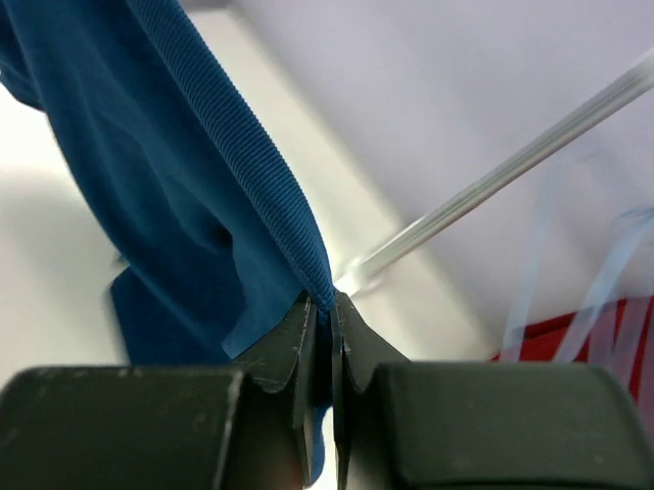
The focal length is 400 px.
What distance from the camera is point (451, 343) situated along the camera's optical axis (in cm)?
62.8

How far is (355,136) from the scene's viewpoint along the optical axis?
0.736 meters

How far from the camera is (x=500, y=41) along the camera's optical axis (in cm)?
50.0

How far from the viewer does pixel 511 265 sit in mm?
624

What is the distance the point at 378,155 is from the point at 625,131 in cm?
36.2

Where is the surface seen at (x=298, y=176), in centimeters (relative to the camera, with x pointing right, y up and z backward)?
(-3.9, 10.8, -64.8)

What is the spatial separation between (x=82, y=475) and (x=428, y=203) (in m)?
0.692

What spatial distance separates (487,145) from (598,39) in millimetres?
174

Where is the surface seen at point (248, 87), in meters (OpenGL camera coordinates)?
(-0.128, 0.268, -0.687)

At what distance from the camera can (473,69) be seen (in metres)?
0.539

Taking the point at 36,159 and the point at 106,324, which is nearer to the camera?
the point at 106,324

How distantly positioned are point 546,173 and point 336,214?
301mm

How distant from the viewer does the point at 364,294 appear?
1.967 ft

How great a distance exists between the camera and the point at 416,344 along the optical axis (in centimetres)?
60.0

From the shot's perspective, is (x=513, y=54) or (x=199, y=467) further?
(x=513, y=54)

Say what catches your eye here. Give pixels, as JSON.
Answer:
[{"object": "ribbed hem", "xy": [236, 174]}]

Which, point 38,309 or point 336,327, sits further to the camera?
point 38,309

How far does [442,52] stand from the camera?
1.830 feet
